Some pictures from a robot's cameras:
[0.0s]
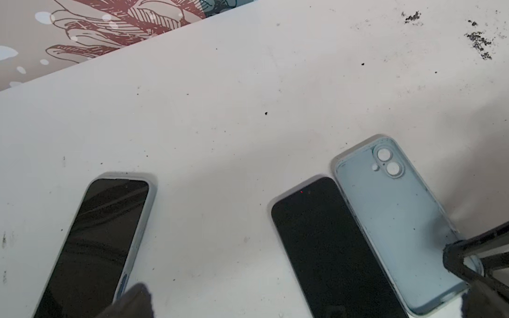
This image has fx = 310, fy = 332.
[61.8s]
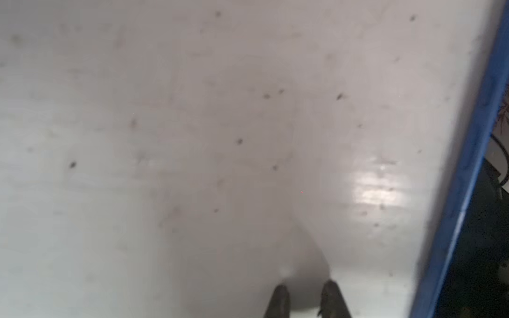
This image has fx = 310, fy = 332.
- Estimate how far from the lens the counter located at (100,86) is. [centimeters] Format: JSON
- {"result_cm": 7.7}
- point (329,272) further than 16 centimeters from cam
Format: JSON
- {"result": false}
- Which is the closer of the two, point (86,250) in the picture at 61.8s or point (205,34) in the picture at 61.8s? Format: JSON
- {"result": "point (205,34) in the picture at 61.8s"}
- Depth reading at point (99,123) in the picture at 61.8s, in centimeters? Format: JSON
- {"result_cm": 8.0}
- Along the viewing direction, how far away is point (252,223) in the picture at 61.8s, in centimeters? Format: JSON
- {"result_cm": 9.1}
